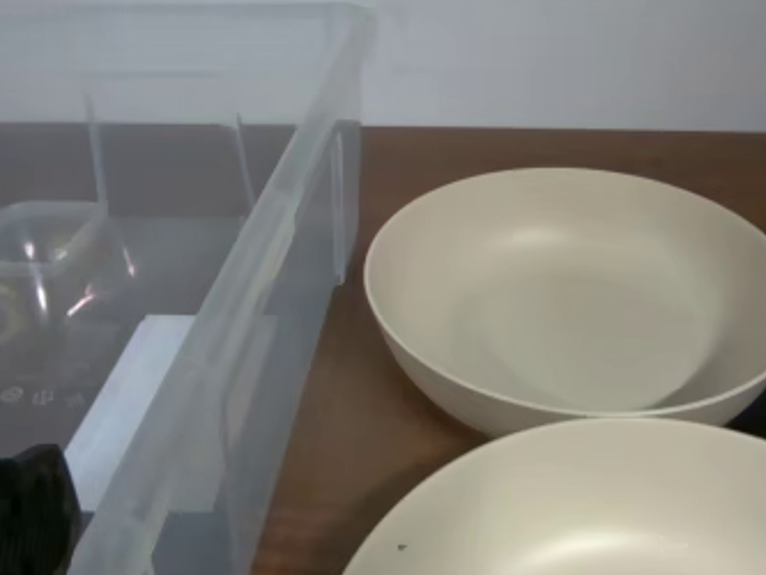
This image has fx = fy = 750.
The arm's lateral step to align the jaws with the white bowl near [585, 297] is 3.2 inches right.
The remaining forward travel before the fingers are even with the white bowl near [585, 297] is 11.1 inches.
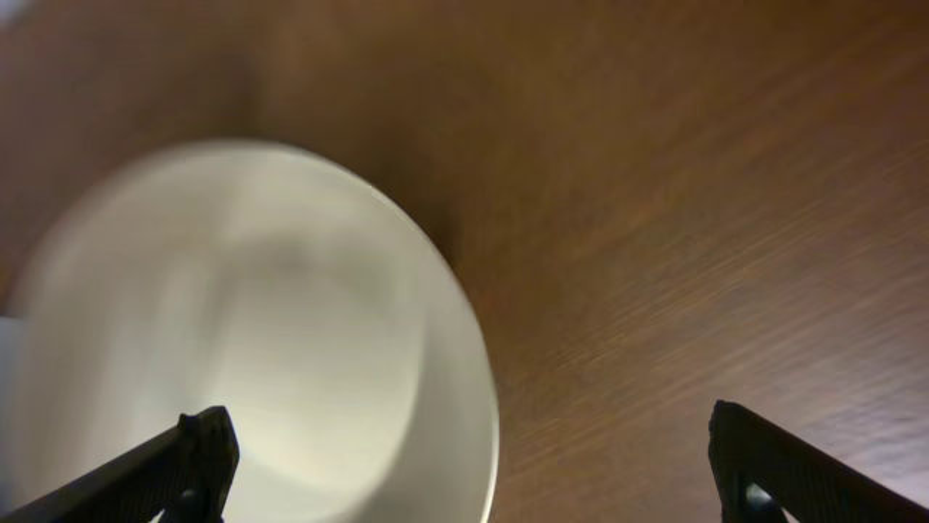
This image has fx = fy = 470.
The arm's lateral step to align the jaws with the white bowl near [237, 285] is 4.3 inches left.
The remaining forward travel before the fingers are even with the white bowl is 5.1 inches.
